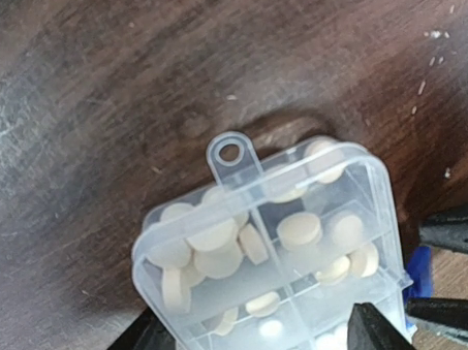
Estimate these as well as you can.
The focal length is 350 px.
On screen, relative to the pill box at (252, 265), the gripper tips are lower.
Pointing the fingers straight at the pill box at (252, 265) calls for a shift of 3 mm left and 21 mm up.
